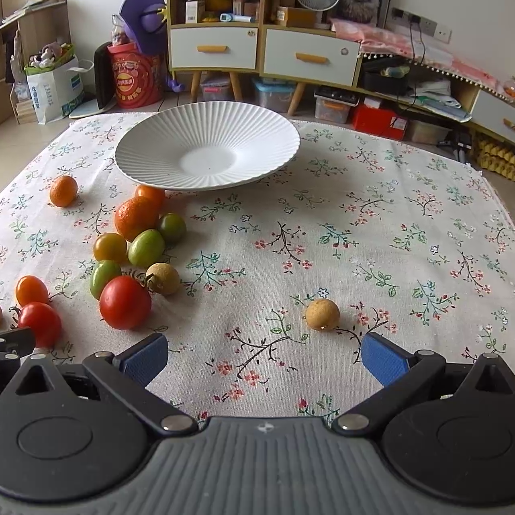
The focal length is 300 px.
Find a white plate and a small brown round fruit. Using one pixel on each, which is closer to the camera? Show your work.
White plate: at (207, 146), depth: about 35.5 cm
Small brown round fruit: at (323, 314), depth: about 20.8 cm
Comparison: 20.8 < 35.5
Answer: small brown round fruit
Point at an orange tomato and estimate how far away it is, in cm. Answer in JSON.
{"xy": [31, 289], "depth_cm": 19.0}
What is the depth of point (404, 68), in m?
0.87
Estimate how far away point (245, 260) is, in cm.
25.6
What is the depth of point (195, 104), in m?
0.37
